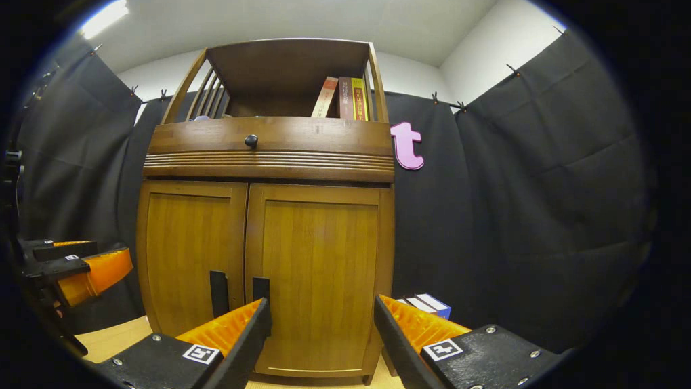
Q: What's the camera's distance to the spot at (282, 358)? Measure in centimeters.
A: about 33.2cm
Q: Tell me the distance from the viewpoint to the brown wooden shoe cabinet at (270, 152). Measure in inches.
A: about 16.4in
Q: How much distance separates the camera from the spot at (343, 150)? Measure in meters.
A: about 0.443m
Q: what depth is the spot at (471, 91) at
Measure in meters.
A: about 1.613m
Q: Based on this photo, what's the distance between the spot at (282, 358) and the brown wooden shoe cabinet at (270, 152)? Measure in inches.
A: about 20.5in
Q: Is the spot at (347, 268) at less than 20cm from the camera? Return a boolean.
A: false
